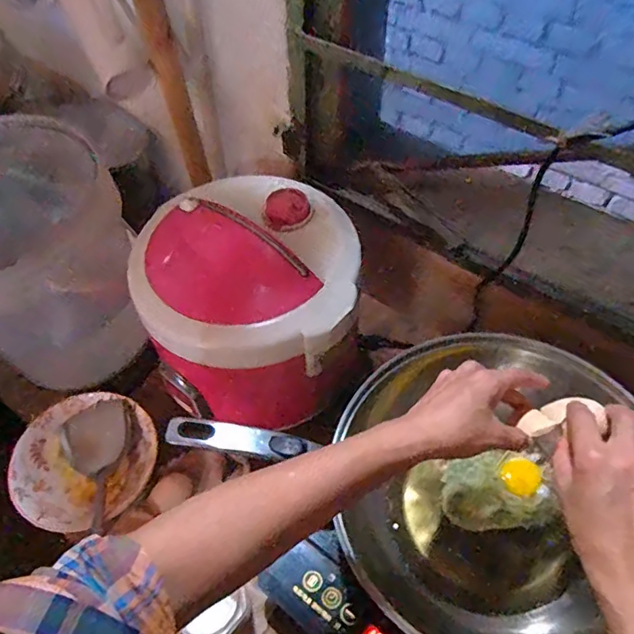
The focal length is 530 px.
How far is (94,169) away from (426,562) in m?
0.603

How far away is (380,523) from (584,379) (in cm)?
26.2

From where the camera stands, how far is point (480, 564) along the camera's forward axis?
0.532 metres

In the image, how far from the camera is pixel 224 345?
537 mm

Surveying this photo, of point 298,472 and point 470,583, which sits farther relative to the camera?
point 470,583

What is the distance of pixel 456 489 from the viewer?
57.5 cm

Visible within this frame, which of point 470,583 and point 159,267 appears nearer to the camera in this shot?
point 470,583

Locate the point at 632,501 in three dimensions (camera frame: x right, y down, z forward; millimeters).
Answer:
(204, 120, 338)

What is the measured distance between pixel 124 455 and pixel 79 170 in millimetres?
359

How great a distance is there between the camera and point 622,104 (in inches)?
22.10

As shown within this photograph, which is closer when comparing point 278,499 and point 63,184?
point 278,499

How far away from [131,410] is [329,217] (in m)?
0.350

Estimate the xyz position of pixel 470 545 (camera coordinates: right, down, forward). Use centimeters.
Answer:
(16.1, 24.2, 54.4)

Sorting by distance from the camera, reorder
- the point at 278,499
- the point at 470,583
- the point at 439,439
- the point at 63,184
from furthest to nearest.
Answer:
the point at 63,184, the point at 470,583, the point at 439,439, the point at 278,499

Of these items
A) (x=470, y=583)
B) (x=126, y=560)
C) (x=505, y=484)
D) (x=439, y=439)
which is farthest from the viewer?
(x=505, y=484)

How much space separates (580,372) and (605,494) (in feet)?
0.789

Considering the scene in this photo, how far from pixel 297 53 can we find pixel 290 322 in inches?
12.19

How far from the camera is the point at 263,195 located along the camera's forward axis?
0.627 meters

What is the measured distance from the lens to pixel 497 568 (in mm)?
528

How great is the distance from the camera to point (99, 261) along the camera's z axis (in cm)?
76.3

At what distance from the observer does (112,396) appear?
0.684 m

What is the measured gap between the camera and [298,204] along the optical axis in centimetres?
62.4

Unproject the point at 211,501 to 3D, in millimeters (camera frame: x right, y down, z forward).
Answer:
(-67, 118, 326)
